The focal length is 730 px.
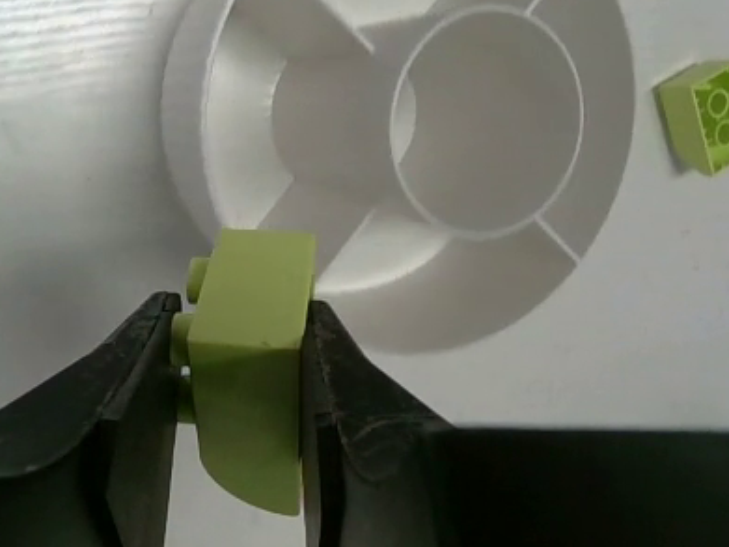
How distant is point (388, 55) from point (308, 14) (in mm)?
31

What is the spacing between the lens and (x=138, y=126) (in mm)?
273

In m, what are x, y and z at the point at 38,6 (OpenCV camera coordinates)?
(-0.118, -0.097, 0.247)

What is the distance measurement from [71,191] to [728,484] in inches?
10.55

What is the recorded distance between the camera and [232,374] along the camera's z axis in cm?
12.8

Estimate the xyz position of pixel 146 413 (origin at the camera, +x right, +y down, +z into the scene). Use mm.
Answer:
(-30, 19, 100)

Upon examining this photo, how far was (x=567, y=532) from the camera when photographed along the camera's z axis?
0.108 feet

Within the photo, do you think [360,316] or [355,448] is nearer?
[355,448]

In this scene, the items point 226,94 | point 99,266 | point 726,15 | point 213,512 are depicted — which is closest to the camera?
point 226,94

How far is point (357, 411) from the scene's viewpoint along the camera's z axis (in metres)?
0.09

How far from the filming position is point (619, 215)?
388 millimetres

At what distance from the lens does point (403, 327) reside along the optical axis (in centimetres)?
26.3

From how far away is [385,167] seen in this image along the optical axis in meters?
0.20

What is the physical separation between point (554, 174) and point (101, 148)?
0.538 ft

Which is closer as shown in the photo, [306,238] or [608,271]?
[306,238]

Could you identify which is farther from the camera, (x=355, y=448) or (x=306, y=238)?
(x=306, y=238)

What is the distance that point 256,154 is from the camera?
265 millimetres

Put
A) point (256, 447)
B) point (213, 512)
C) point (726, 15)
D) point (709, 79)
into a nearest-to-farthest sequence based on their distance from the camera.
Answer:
point (256, 447)
point (213, 512)
point (709, 79)
point (726, 15)

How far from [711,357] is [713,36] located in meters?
0.18

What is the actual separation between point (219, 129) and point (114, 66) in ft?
0.16

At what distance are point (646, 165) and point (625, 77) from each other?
0.492ft

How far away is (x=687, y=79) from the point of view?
0.37 meters

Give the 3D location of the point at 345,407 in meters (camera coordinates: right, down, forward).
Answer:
(-0.002, 0.016, 0.090)
